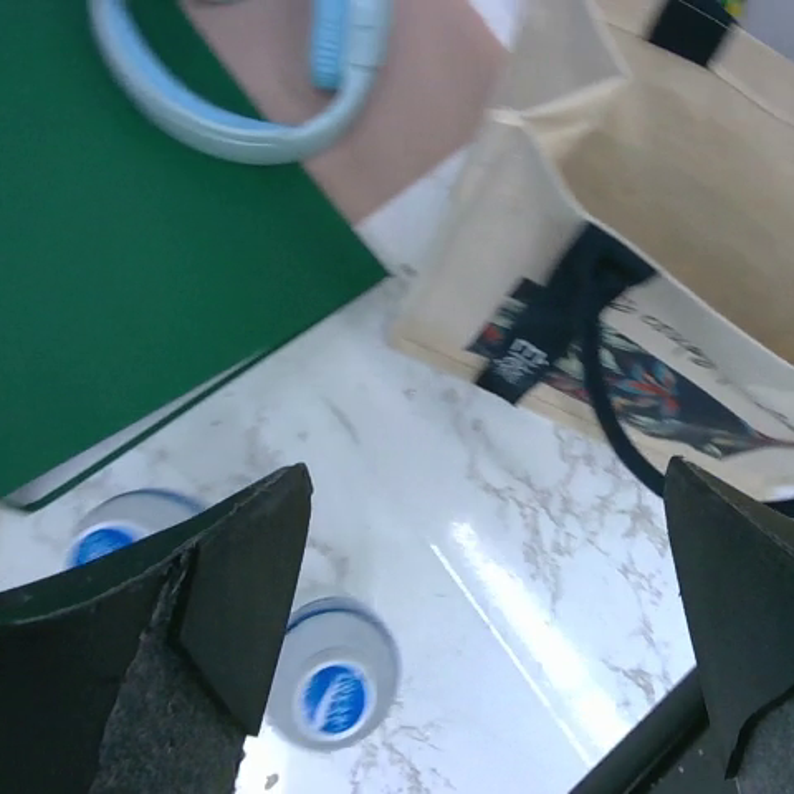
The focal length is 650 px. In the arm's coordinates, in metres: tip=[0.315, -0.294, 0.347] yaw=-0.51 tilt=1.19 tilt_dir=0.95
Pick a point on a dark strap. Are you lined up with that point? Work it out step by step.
Dark strap: pixel (599, 268)
Where the gripper would land if it went straight down: (374, 559)
Error right in the picture ≈ 0.073 m
Error up in the picture ≈ 0.109 m
Picture right, in the arm's axes = (cos(yaw), sin(yaw)) = (cos(-0.51), sin(-0.51)) = (0.873, -0.488)
Picture up, in the arm's axes = (-sin(yaw), cos(yaw)) = (0.488, 0.873)
Move = error right × picture right + error up × picture up = 0.073 × (0.873, -0.488) + 0.109 × (0.488, 0.873) = (0.117, 0.060) m
Goal = tip + move = (0.315, -0.294) + (0.117, 0.060) = (0.432, -0.234) m
Distance to move = √(0.117² + 0.060²) = 0.131 m
Lined up (within 0.02 m)? 0.131 ≥ 0.02, so no
